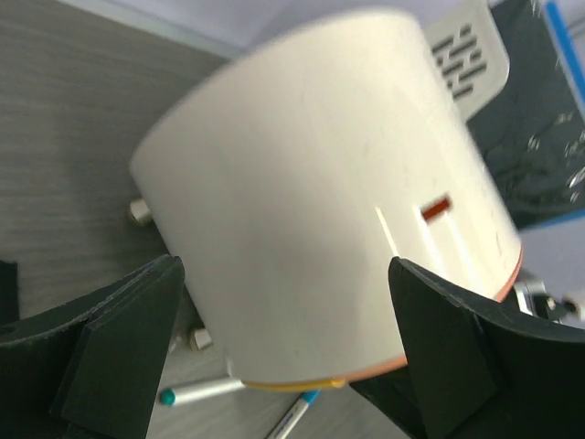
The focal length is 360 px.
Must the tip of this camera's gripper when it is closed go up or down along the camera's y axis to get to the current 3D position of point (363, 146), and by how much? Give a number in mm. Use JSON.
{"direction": "up", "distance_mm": 55}

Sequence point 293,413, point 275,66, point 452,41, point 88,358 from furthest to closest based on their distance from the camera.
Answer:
1. point 293,413
2. point 452,41
3. point 275,66
4. point 88,358

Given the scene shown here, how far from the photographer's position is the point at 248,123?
178 mm

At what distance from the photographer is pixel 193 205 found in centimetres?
20.4

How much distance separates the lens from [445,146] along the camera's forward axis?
19.3 cm

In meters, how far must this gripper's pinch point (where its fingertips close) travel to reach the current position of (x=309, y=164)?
0.054

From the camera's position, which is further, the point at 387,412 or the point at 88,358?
the point at 387,412

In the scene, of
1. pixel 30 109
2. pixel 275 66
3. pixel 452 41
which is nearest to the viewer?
pixel 275 66

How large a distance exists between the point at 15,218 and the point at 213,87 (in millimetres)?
186

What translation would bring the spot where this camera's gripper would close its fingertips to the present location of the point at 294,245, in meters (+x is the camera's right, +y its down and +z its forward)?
(0.004, -0.006, 0.032)

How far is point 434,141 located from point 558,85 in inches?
10.56

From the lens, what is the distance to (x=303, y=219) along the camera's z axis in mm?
177

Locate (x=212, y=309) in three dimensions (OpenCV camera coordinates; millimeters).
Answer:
(-51, 55, 225)

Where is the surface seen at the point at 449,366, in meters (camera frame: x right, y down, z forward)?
(0.041, 0.038, 0.094)

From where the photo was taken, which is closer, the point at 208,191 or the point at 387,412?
the point at 208,191

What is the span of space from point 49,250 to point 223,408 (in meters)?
0.199

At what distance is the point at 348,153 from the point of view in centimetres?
17.4

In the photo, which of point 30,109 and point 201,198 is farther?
point 30,109

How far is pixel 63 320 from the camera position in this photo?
81 mm

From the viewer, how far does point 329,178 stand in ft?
0.572

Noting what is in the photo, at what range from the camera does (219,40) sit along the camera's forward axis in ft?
1.595

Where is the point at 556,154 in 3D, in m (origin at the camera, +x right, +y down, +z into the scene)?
(0.275, -0.070, 0.371)

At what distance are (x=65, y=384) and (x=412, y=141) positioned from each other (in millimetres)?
171

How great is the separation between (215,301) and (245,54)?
1.388ft

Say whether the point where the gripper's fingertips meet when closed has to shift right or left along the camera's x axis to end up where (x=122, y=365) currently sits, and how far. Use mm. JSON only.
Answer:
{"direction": "left", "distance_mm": 43}

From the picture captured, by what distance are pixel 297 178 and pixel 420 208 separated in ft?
0.206

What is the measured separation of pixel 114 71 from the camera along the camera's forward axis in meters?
0.343
